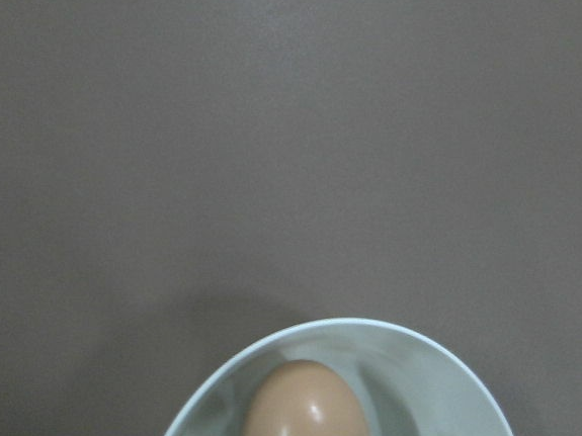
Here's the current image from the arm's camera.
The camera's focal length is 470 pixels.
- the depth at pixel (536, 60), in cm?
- Maybe 24.3 cm.
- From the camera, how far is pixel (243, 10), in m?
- Roughly 0.202 m from the viewpoint.
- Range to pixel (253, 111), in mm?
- Close to 196 mm.
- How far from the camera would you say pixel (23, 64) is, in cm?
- Pixel (23, 64) sits about 17.4 cm away.
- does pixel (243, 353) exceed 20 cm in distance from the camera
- No
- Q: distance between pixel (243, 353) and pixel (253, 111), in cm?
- Close to 9.9 cm.
